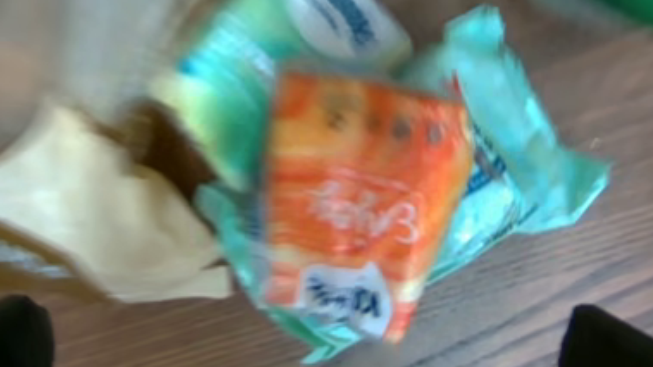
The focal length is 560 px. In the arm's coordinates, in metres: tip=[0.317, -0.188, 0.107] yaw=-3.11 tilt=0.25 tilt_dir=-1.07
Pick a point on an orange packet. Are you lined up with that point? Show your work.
Orange packet: pixel (371, 140)
Spot straight below the gripper: (322, 210)
Error right in the image: about 0.013 m
Error up in the image: about 0.021 m
Image right, in the arm's axes = (cos(yaw), sin(yaw)) = (cos(-3.11), sin(-3.11)) = (-1.000, -0.032)
Image up, in the arm's axes = (-sin(yaw), cos(yaw)) = (0.032, -1.000)
Move = error right * image right + error up * image up = 0.013 * (-1.000, -0.032) + 0.021 * (0.032, -1.000) = (-0.012, -0.021) m
Goal = tip + move = (0.317, -0.188) + (-0.012, -0.021) = (0.305, -0.209) m
Distance to move = sqrt((-0.012)^2 + (-0.021)^2) = 0.024 m
Lined up (within 0.02 m)? 0.024 >= 0.02, so no
